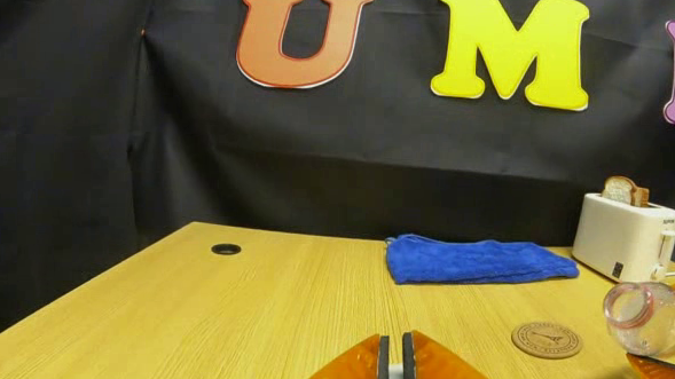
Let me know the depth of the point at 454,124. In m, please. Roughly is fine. The point at 454,124 lies at roughly 0.68 meters from the camera.
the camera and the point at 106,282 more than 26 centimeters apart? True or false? true
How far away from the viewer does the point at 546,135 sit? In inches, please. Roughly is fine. The point at 546,135 appears at a camera distance of 25 inches.
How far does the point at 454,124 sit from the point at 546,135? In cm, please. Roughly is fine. Taking depth into account, the point at 546,135 and the point at 454,124 are 19 centimeters apart.
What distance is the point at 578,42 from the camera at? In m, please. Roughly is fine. Relative to the camera, the point at 578,42 sits at a depth of 0.59 meters.
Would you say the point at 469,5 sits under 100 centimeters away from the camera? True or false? true
